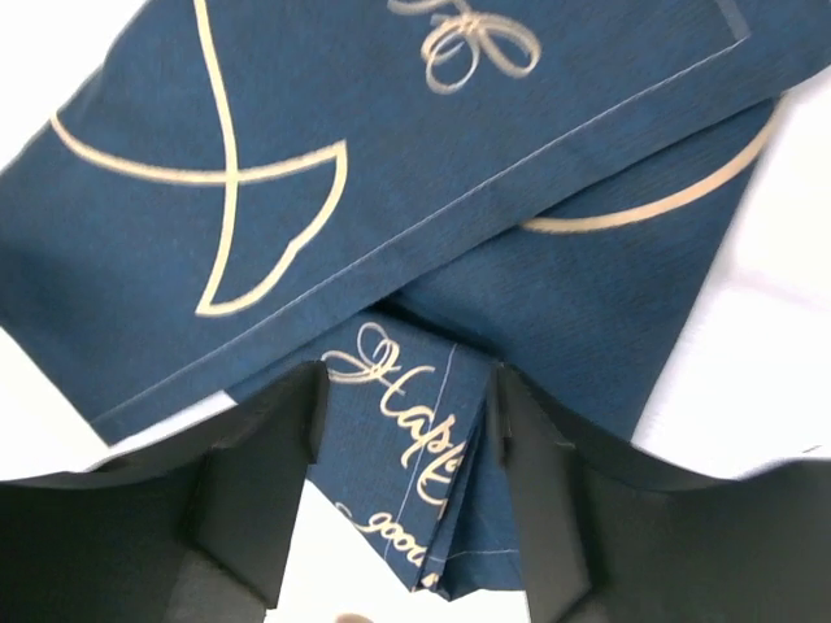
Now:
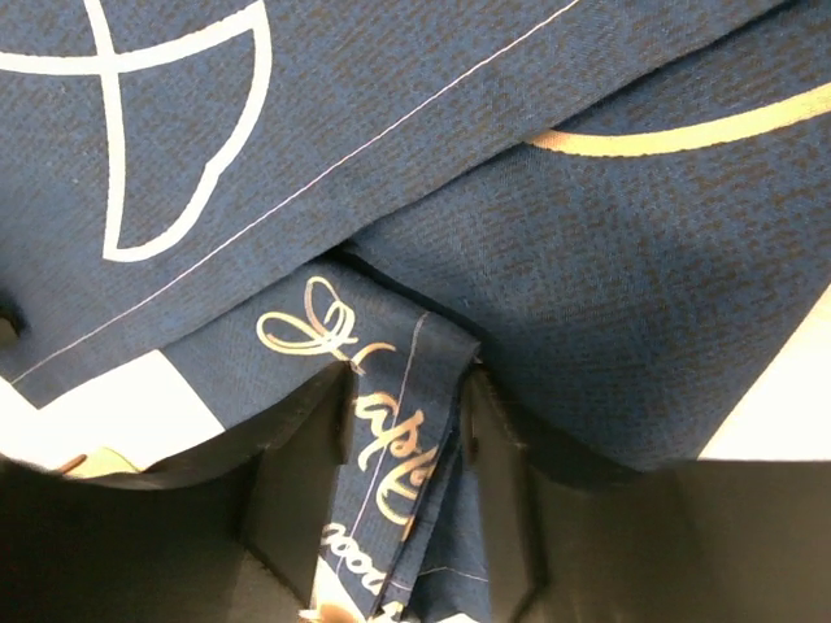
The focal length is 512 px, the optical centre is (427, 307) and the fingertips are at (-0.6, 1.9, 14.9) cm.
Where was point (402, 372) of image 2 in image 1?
[438, 388]
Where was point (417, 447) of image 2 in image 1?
[449, 443]
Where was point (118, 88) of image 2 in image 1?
[236, 192]
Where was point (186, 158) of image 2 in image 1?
[275, 239]
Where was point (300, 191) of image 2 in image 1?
[360, 259]
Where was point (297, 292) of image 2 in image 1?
[352, 335]
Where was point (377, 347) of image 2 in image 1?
[418, 370]
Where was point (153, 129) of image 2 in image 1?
[255, 218]
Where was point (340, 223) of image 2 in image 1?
[390, 281]
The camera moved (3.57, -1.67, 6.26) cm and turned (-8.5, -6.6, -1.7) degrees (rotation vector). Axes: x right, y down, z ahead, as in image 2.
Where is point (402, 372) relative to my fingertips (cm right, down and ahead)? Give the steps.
In image 1: (438, 388)
Lens distortion: small
With the camera's turn undone = (438, 388) rotated by (8.5, 6.6, 1.7) degrees = (496, 313)
Parallax in x = 496 − 402 = 94 px
Pixels from centre = 496 − 427 = 69 px
Depth = (focal length × move right − pixels from centre × move ahead) ÷ parallax = (512 × 3.57 − 69 × 6.26) ÷ 94 = (1827.84 − 431.94) ÷ 94 = 1395.9 ÷ 94 = 14.9 cm
Right of the camera = (x − centre x) × depth ÷ focal length = (402 − 427) × 14.9 ÷ 512 = -0.7 cm
Down from the camera = (y − centre y) × depth ÷ focal length = (372 − 307) × 14.9 ÷ 512 = 1.9 cm
Offset = (right, down, depth) − fingertips = (-0.7, 1.9, 14.9) − (-0.6, 1.9, 14.9) = (-0.1, 0.0, 0.0) cm
Between the fingers? yes
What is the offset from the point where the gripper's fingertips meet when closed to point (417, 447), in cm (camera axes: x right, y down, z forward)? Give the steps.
In image 1: (449, 443)
Lens distortion: small
With the camera's turn undone = (449, 443) rotated by (8.5, 6.6, 1.7) degrees = (504, 367)
Parallax in x = 504 − 417 = 87 px
Pixels from centre = 504 − 427 = 77 px
Depth = (focal length × move right − pixels from centre × move ahead) ÷ parallax = (512 × 3.57 − 77 × 6.26) ÷ 87 = (1827.84 − 482.02) ÷ 87 = 1345.82 ÷ 87 = 15.5 cm
Right of the camera = (x − centre x) × depth ÷ focal length = (417 − 427) × 15.5 ÷ 512 = -0.3 cm
Down from the camera = (y − centre y) × depth ÷ focal length = (447 − 307) × 15.5 ÷ 512 = 4.2 cm
Offset = (right, down, depth) − fingertips = (-0.3, 4.2, 15.5) − (-0.6, 1.9, 14.9) = (0.3, 2.3, 0.6) cm
Between the fingers? no
